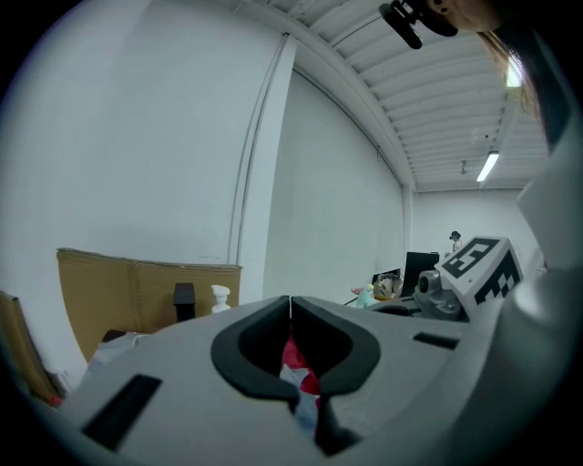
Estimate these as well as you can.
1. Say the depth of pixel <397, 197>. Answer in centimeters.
Depth: 257 cm.
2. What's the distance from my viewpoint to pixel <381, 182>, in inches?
72 in, roughly.
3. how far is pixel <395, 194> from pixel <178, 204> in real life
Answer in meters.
Best guess: 3.41 m.
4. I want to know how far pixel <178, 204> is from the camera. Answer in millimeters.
330 mm or so.
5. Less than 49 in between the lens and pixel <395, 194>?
no
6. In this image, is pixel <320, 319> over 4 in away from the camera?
no
